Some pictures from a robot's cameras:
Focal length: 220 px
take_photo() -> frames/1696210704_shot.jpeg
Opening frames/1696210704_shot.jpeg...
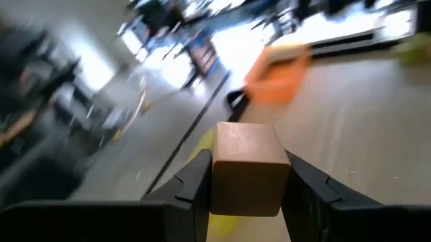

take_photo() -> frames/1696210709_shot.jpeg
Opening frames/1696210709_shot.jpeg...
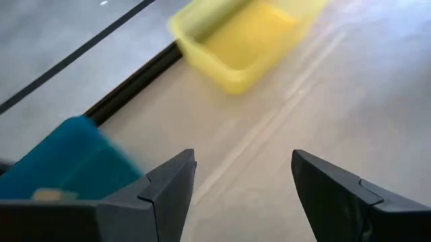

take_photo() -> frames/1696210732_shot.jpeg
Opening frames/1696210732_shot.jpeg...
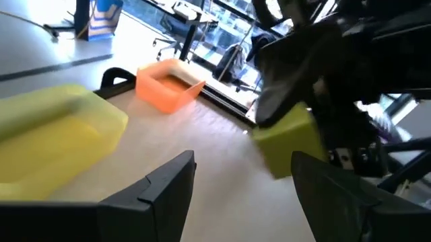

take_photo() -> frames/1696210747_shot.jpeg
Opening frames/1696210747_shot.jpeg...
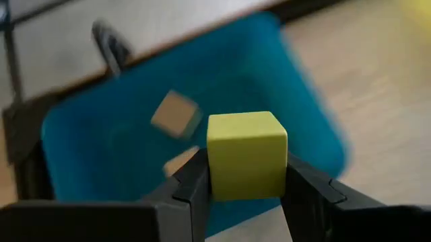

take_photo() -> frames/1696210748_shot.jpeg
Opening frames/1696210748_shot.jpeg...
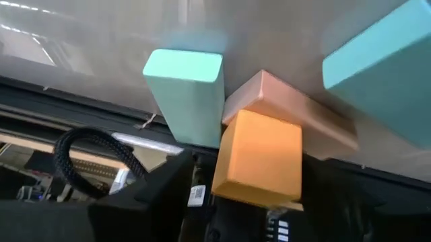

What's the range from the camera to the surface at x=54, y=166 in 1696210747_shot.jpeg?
0.15 m from the camera.
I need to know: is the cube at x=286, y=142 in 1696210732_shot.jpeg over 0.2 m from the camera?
No
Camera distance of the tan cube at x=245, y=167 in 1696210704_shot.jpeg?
0.08 m or so.
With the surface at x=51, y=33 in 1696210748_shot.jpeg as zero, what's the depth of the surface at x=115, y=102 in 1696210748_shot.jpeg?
Around 0.04 m deeper.
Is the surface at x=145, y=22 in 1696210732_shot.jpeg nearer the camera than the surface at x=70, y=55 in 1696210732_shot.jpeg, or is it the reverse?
Going with the surface at x=70, y=55 in 1696210732_shot.jpeg.
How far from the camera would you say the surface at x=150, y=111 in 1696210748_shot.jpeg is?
Close to 0.14 m.
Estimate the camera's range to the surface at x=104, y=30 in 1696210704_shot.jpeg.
I'd estimate 3.89 m.
